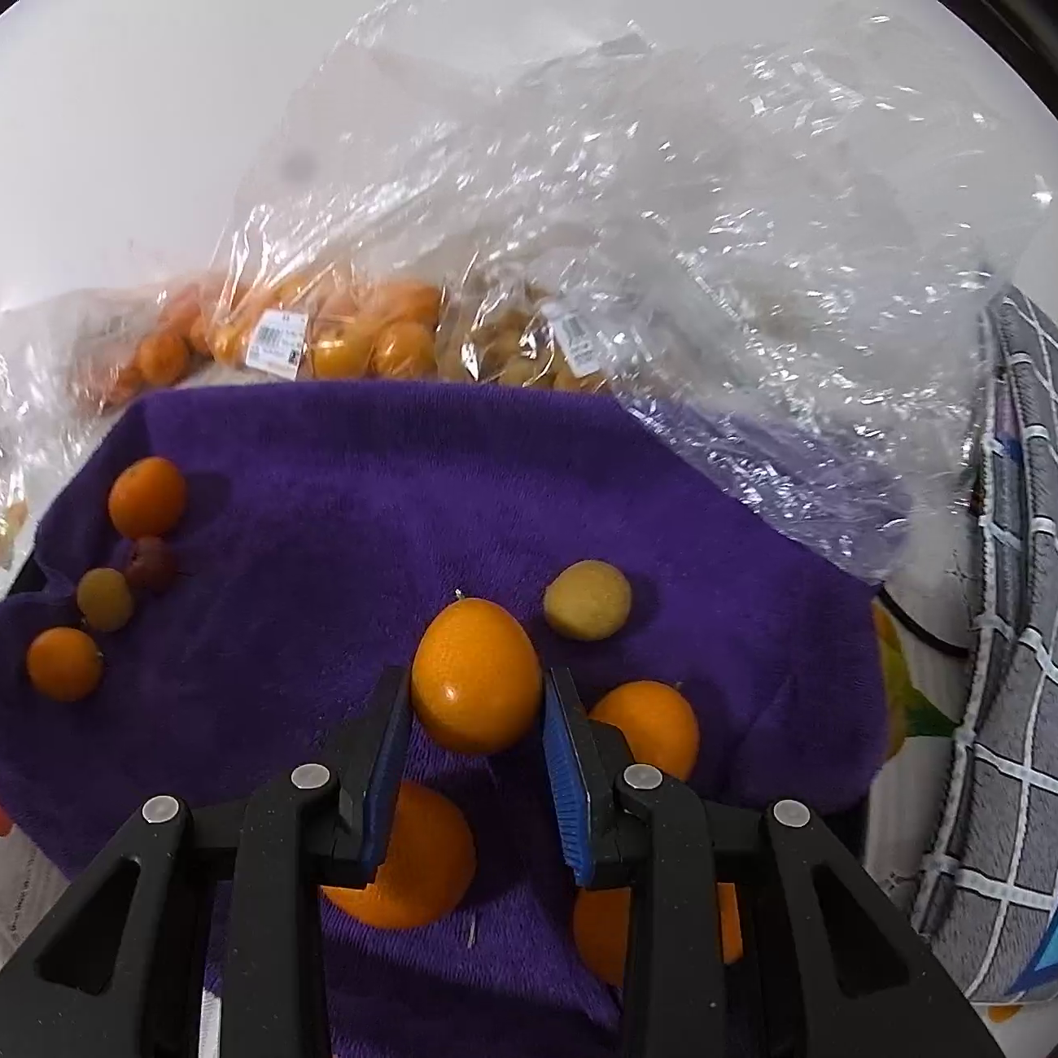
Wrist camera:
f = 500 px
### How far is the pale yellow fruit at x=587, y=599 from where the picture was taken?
14.0 cm.

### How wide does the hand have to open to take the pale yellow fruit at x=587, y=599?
2.7 cm.

